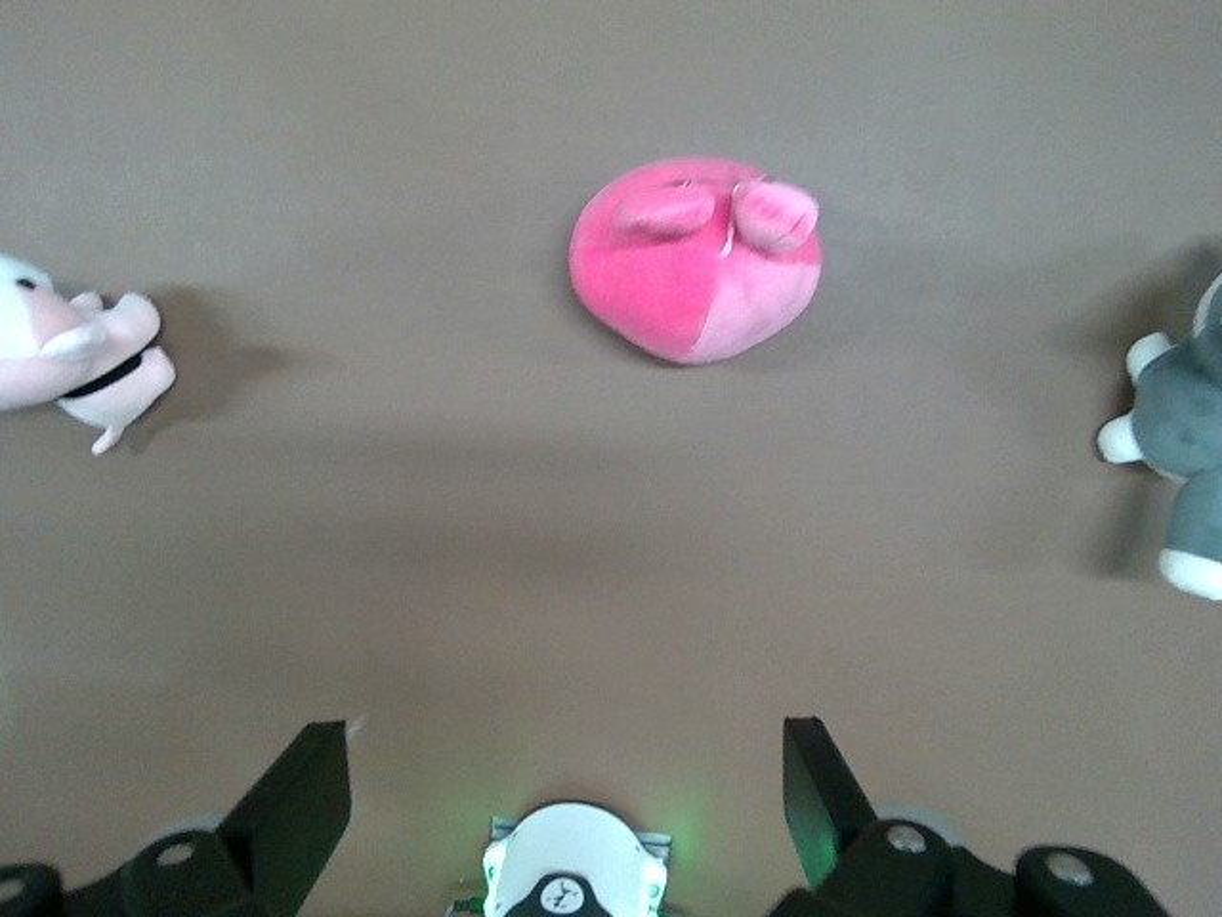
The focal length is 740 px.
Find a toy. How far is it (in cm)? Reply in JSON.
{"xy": [694, 253], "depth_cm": 49.1}
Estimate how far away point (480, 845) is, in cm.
77.5
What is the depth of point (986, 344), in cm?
63.7
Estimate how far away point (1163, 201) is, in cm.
60.4
